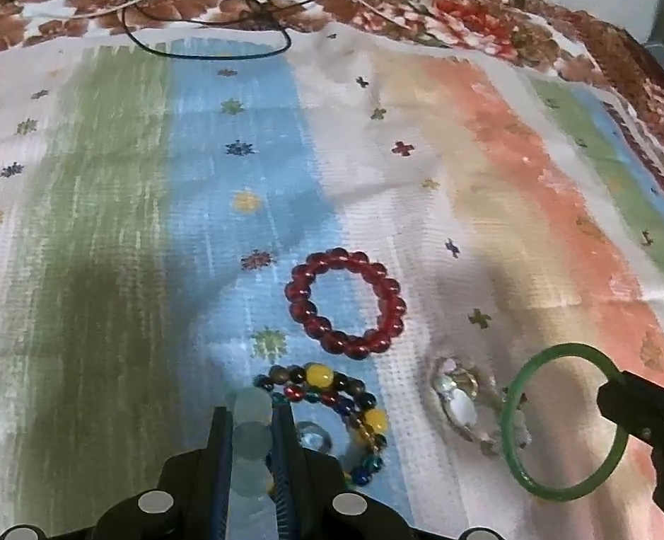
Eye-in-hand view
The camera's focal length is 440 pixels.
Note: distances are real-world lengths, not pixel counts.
Straight-line distance, pixel (253, 78) to pixel (410, 70): 0.203 meters.
From the look of it, pixel (225, 317) is 0.242 meters from the camera.
The distance from the camera to pixel (423, 178) is 0.349 meters.
Comparing pixel (253, 78) with pixel (312, 538), the nearer to the camera is pixel (312, 538).
